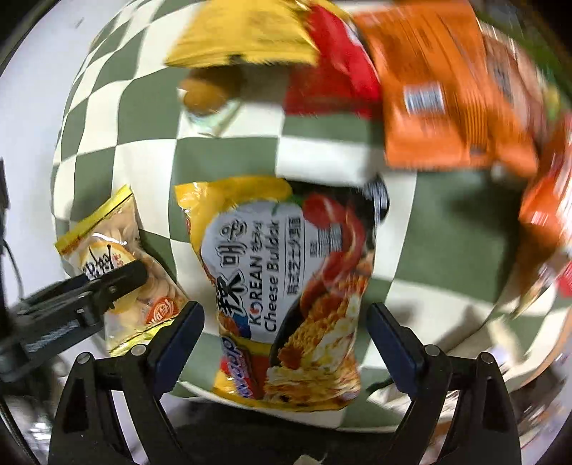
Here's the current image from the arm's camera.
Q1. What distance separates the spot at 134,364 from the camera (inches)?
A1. 2.2 inches

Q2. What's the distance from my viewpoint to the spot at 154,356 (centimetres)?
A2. 6.4 centimetres

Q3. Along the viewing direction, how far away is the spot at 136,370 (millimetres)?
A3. 54 millimetres

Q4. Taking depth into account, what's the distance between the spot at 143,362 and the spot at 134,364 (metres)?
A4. 0.004 metres

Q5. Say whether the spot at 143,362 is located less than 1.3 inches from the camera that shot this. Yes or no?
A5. no

